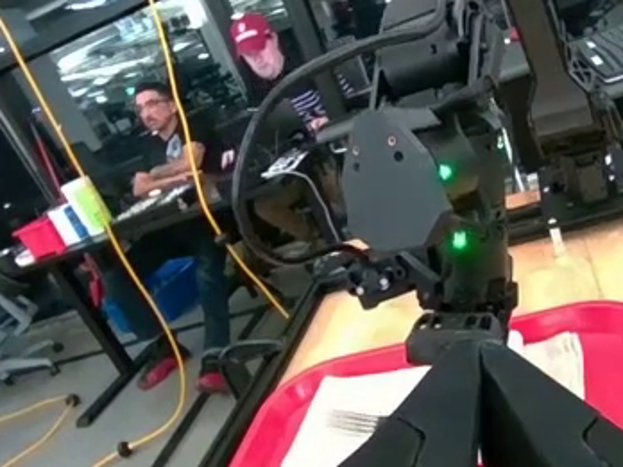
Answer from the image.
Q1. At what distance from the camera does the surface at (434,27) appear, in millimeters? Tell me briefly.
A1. The surface at (434,27) sits 358 mm from the camera.

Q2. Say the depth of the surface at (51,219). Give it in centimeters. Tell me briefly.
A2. The surface at (51,219) appears at a camera distance of 236.9 cm.

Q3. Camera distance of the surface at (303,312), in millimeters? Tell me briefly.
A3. From where the picture was taken, the surface at (303,312) is about 724 mm away.

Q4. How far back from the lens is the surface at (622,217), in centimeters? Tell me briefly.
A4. Along the camera's viewing axis, the surface at (622,217) is 61.5 cm out.

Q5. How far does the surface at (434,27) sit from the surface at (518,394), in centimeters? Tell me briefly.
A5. distance from the surface at (518,394) to the surface at (434,27) is roughly 32.3 cm

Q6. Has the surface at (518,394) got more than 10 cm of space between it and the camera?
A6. no

